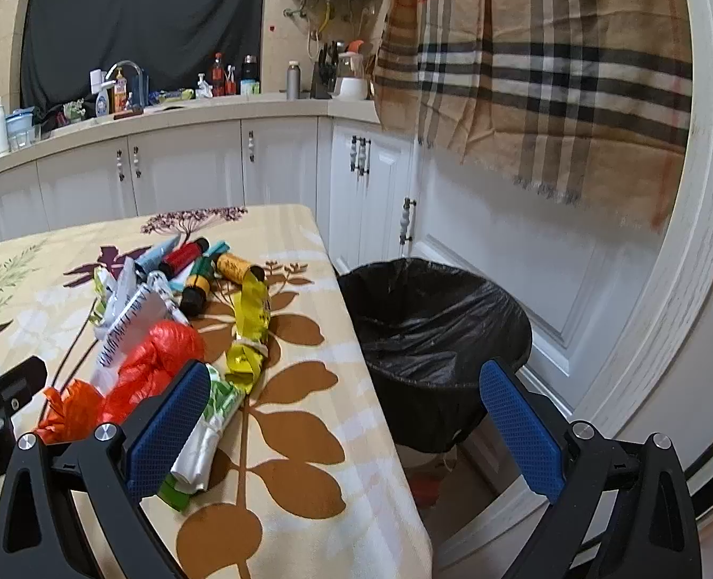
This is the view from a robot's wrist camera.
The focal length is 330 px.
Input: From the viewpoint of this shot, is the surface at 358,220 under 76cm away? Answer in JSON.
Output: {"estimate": false}
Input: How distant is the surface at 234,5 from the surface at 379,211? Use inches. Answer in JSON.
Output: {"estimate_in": 57.2}
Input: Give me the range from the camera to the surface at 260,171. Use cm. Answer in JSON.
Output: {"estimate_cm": 115.4}
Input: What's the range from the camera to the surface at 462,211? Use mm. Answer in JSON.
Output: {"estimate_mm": 604}
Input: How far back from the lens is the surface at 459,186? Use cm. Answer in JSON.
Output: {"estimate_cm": 59.8}
